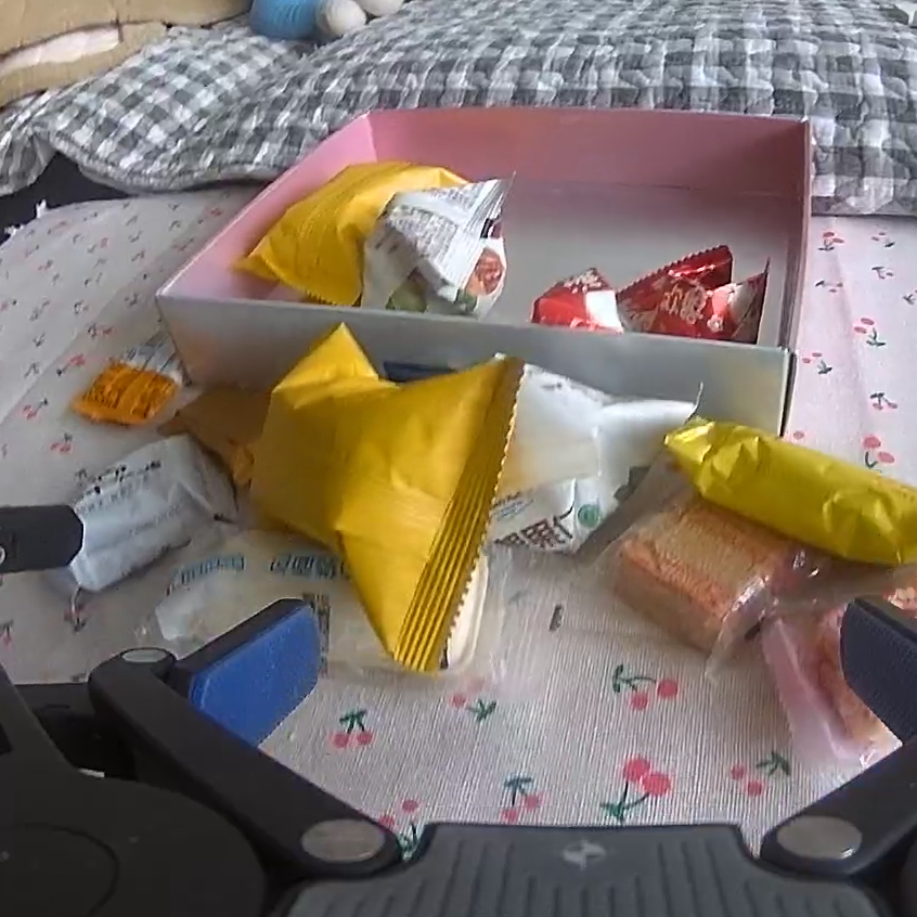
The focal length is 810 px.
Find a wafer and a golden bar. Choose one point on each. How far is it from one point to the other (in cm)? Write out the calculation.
Wafer: at (691, 570), depth ~ 20.8 cm
Golden bar: at (815, 494), depth ~ 20.0 cm
Offset in the image plane ~ 3.7 cm
Depth offset = 20.8 - 20.0 = 0.8 cm
Distance = sqrt(offset in the image plane**2 + depth offset**2) = sqrt(3.7**2 + 0.8**2) = 3.8 cm
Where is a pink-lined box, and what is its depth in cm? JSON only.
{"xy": [586, 352], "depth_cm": 25.6}
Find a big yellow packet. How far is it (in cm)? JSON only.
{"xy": [392, 489], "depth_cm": 17.4}
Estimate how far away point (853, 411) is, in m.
0.284
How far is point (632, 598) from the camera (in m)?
0.220
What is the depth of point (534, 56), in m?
0.471
